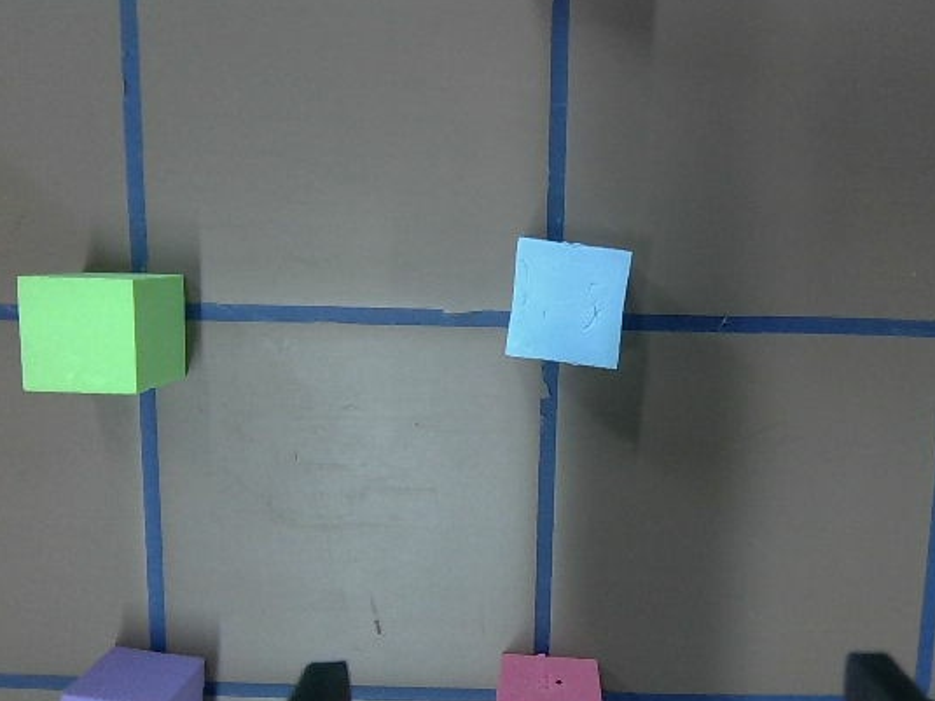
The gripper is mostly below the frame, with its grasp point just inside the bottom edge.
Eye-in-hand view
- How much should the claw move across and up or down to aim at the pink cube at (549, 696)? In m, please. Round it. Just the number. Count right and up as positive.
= 0.00, -0.15
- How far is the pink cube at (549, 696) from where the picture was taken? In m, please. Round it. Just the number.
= 0.46
